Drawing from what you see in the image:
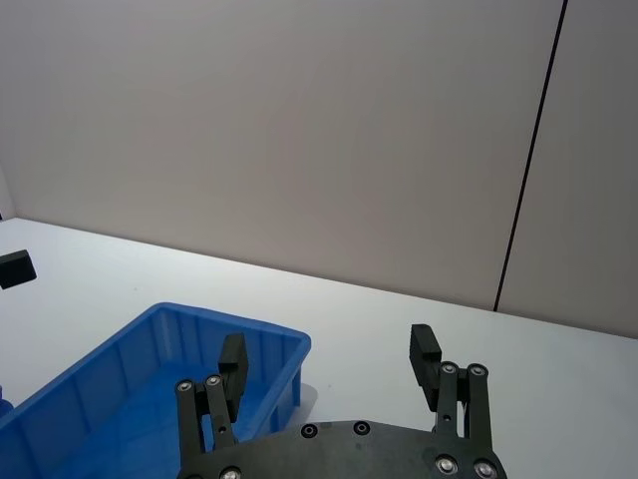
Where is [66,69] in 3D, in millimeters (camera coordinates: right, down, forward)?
(-432, -289, 658)

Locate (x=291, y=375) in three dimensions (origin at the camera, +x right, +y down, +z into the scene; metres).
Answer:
(-0.024, 0.112, 0.322)

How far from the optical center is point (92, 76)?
649mm

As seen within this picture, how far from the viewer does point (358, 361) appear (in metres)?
0.45

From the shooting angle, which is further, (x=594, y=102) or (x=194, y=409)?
(x=594, y=102)

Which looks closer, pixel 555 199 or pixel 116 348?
pixel 116 348

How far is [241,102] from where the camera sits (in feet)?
1.99

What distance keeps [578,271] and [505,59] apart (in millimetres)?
304

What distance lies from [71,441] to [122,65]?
1.828ft

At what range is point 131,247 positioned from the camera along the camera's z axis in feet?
2.28

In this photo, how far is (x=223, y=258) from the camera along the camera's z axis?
2.293 feet

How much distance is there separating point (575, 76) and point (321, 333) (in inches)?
17.69

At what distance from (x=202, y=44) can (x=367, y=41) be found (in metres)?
0.25

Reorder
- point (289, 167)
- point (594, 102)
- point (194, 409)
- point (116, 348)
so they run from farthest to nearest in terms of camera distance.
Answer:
point (289, 167), point (594, 102), point (116, 348), point (194, 409)

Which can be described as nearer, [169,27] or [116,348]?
[116,348]

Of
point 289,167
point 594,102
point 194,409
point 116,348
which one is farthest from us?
point 289,167

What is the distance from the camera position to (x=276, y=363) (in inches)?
15.06

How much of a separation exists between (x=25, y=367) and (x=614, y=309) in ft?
2.42

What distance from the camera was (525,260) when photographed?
1.828 feet

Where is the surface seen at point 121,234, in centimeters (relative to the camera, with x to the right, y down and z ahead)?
(-37.9, -1.1, 73.8)

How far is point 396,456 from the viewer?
0.09m

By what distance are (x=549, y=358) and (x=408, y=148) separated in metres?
0.33

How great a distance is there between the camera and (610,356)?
0.48 m
